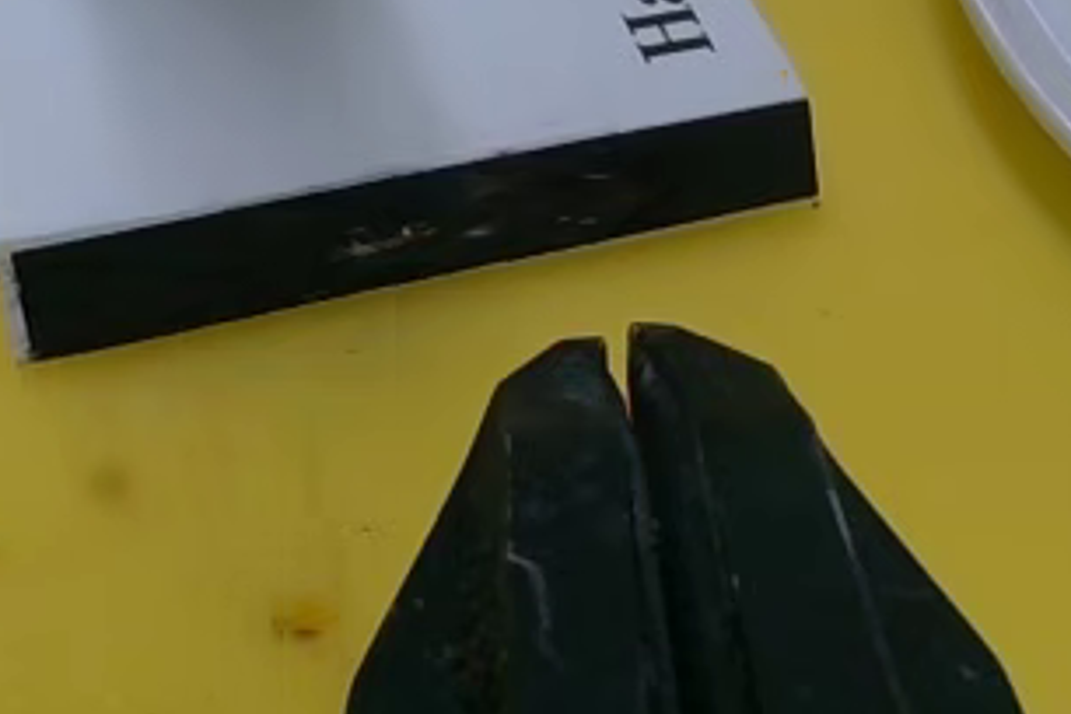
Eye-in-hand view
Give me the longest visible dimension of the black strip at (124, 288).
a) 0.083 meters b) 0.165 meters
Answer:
a
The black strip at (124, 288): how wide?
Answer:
0.011 meters.
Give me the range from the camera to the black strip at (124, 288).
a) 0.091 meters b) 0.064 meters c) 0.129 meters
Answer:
c
